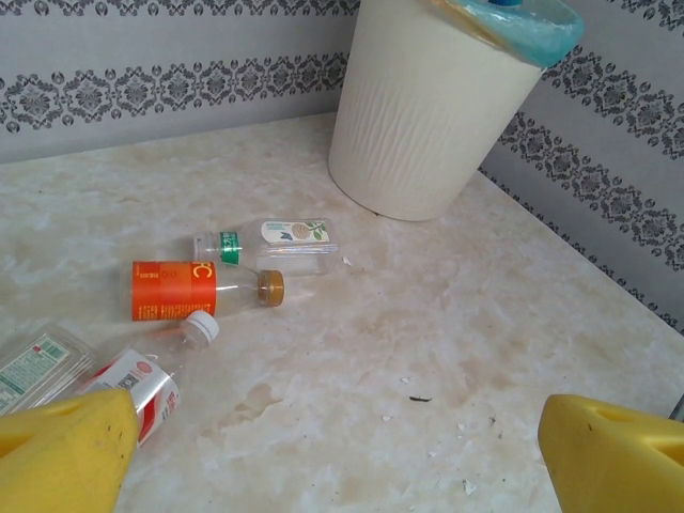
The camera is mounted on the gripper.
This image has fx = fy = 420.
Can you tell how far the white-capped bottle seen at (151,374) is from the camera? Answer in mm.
approx. 330 millimetres
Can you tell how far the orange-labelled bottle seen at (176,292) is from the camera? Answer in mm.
approx. 394 millimetres
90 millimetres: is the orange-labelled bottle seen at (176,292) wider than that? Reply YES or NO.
NO
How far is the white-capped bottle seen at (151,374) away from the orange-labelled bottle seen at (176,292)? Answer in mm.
approx. 88 millimetres
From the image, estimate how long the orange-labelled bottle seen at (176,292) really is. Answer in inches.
approx. 6.8 inches
